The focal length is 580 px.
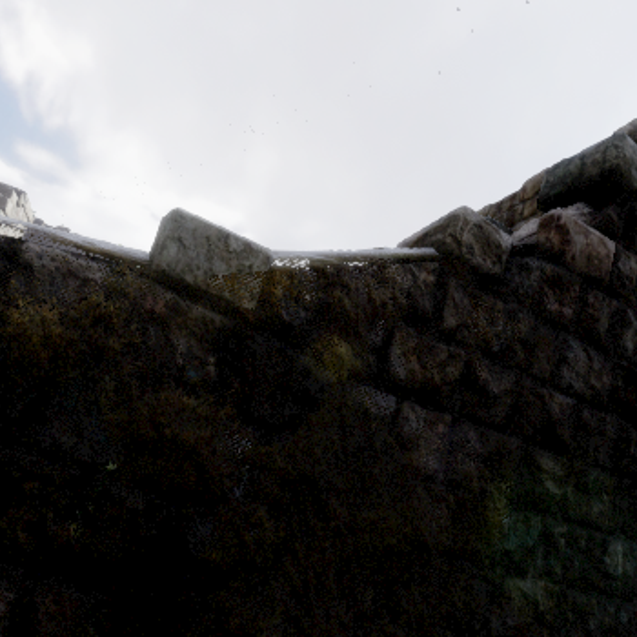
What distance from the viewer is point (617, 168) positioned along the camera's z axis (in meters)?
4.20

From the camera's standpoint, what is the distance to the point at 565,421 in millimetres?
3762

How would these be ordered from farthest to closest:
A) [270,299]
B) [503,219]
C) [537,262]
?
[503,219] > [537,262] > [270,299]

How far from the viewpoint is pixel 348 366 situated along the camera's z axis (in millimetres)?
3196

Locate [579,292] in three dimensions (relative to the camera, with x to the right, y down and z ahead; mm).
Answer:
(1849, -178, 3997)

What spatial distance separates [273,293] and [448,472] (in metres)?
1.45

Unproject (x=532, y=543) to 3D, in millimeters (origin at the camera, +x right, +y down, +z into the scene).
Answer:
(1386, 1455, 3488)

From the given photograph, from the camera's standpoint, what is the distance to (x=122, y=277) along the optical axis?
2.85 meters

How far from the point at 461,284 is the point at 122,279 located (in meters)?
1.92

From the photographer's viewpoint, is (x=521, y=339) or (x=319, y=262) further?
(x=521, y=339)

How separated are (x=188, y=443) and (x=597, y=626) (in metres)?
3.06

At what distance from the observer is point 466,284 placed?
3601 millimetres

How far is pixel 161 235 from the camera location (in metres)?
3.00

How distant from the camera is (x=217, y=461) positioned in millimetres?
2819

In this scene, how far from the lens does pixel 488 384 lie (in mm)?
3555

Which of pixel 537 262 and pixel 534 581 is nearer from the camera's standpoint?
pixel 534 581

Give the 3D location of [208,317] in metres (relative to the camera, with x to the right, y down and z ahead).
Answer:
(-0.53, 0.01, 2.99)

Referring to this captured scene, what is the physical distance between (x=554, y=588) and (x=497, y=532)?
2.17 ft

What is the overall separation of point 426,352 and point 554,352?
1.04 m

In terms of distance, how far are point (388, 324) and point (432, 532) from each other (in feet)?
4.02

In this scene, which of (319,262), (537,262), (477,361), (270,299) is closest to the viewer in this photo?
(270,299)

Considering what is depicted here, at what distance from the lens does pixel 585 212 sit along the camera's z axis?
426 centimetres
